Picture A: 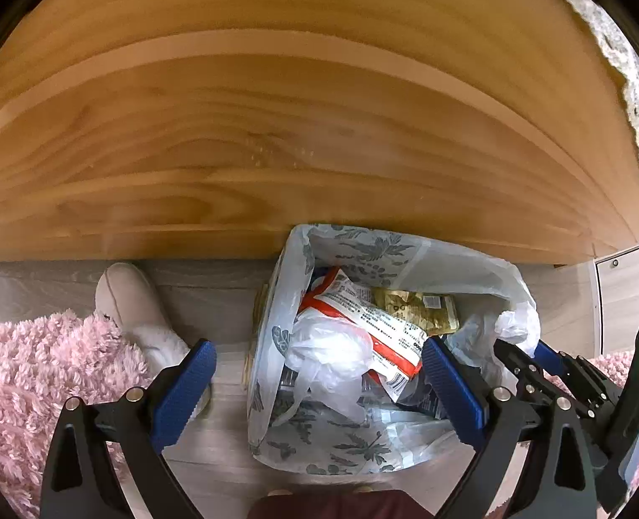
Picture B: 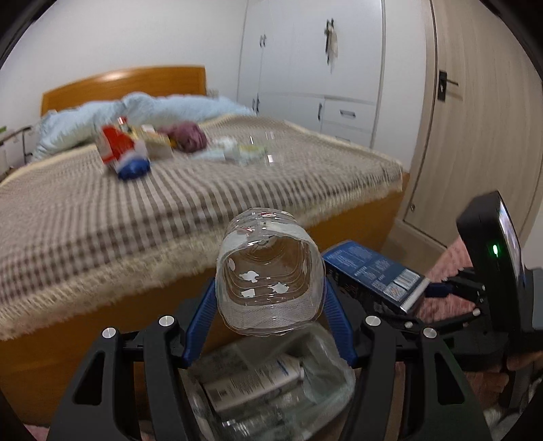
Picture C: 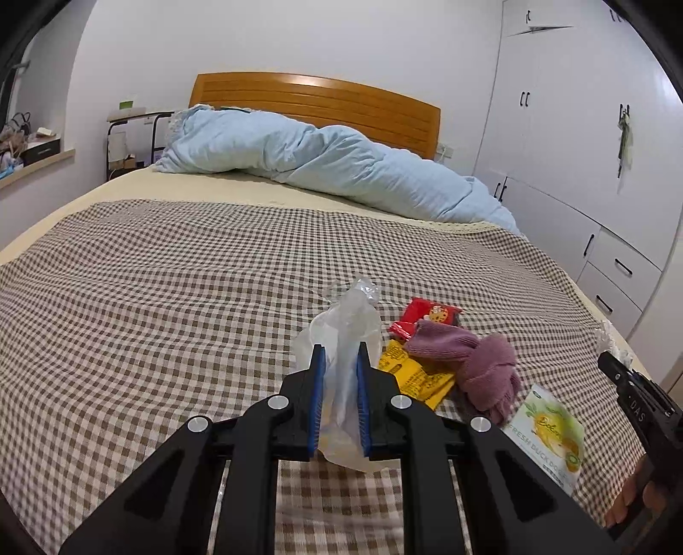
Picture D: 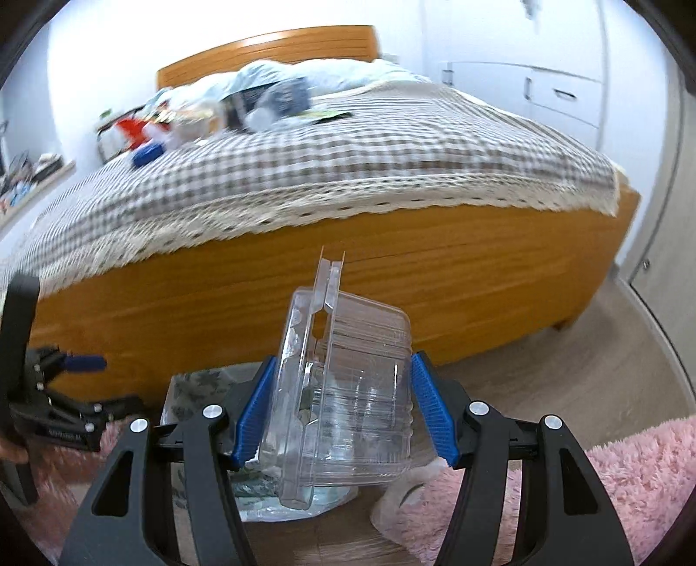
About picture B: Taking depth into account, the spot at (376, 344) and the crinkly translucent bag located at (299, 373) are 41.8 cm apart.
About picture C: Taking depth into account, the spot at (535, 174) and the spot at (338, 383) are 179.7 cm apart.
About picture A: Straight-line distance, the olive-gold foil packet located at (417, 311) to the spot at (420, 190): 20.0 cm.
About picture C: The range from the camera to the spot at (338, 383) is 10.9 cm.
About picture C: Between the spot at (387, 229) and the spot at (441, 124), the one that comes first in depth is the spot at (387, 229).
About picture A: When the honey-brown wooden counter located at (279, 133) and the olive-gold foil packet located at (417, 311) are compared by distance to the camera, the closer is the honey-brown wooden counter.
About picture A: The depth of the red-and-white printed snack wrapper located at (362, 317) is 22.5 cm.
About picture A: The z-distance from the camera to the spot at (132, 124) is 7.7 cm.
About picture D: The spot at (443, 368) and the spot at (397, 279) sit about 34.7 cm from each other.
